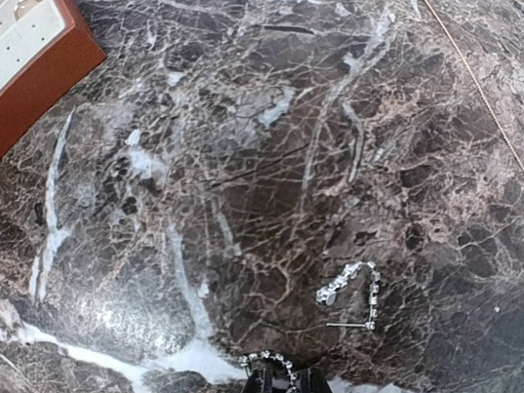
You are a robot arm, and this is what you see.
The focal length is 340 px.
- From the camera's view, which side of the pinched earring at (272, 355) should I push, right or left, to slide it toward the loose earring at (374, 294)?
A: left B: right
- A
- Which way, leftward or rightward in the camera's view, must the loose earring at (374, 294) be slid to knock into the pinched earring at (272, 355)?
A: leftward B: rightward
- A
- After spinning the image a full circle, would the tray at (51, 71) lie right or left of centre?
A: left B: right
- A
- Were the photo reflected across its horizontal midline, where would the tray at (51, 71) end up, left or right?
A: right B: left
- B
